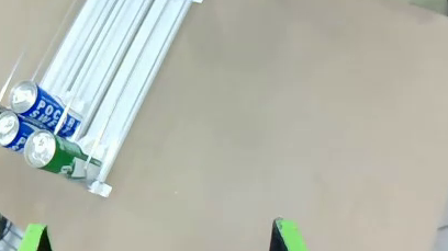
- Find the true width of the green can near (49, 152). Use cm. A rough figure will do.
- around 5 centimetres
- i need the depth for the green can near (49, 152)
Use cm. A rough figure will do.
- around 50 centimetres
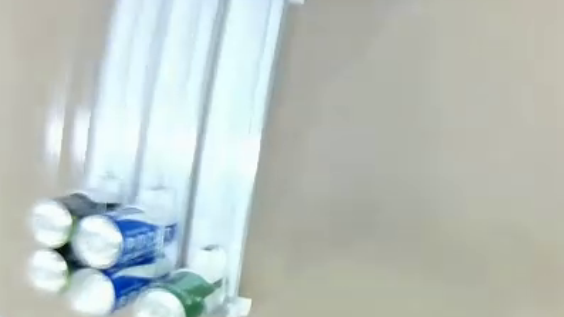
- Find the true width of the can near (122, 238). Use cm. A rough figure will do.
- around 6 centimetres
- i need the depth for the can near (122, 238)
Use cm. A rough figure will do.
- around 46 centimetres
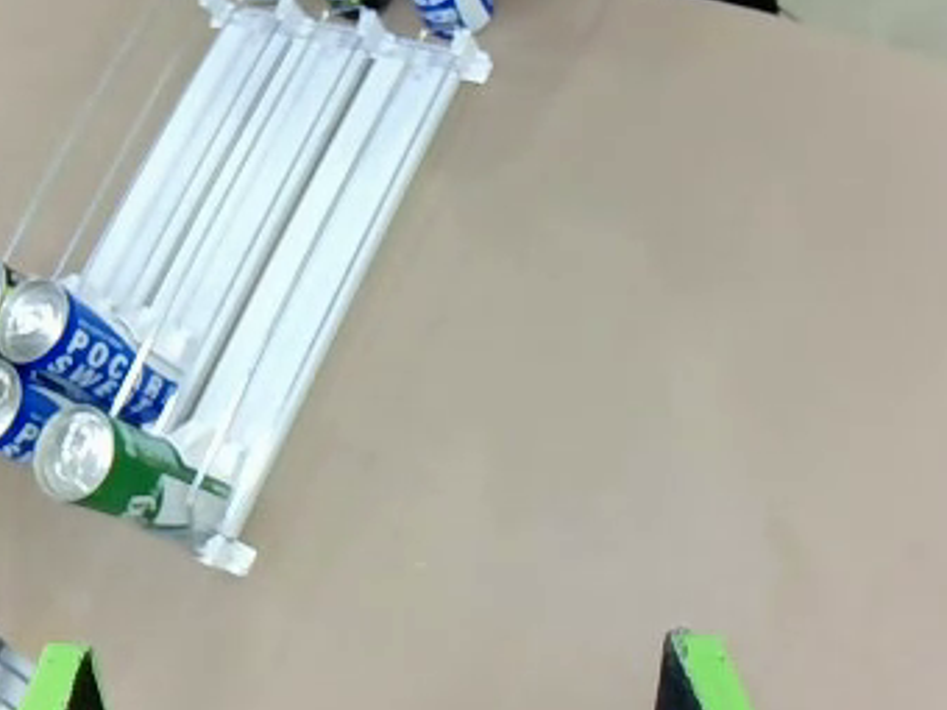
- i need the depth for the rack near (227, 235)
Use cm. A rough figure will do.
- around 69 centimetres
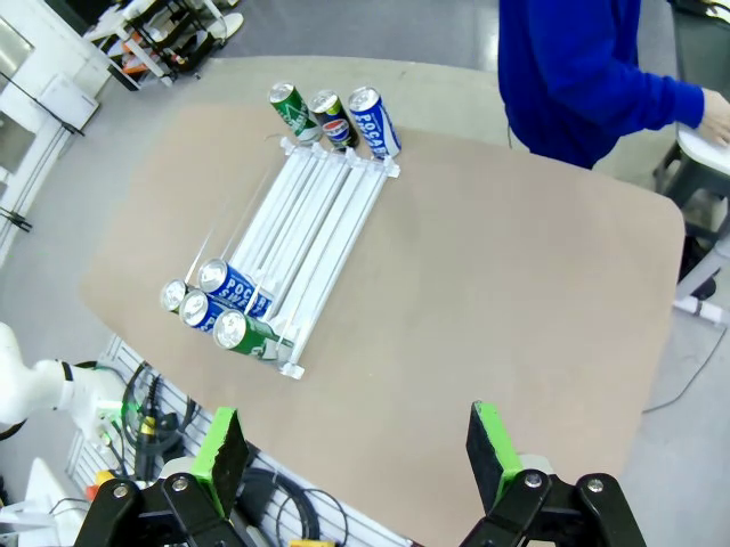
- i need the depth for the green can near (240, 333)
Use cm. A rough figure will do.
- around 50 centimetres
